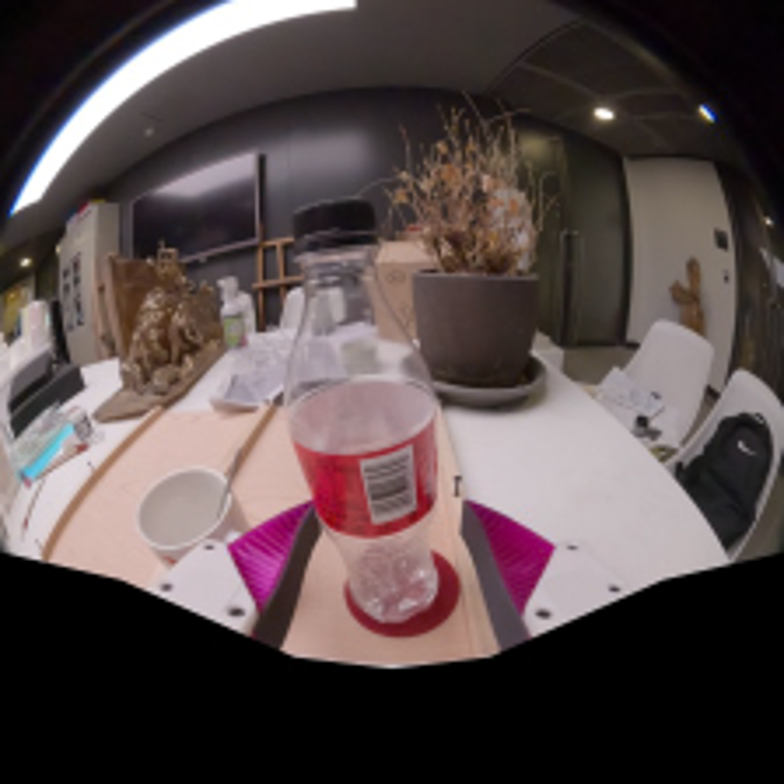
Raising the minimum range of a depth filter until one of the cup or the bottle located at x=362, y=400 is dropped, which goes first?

the bottle

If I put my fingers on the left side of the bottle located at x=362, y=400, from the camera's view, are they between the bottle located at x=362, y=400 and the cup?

yes

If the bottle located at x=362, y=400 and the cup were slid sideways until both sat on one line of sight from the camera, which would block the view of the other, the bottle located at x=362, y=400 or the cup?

the bottle

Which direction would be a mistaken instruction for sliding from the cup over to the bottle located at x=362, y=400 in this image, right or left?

left

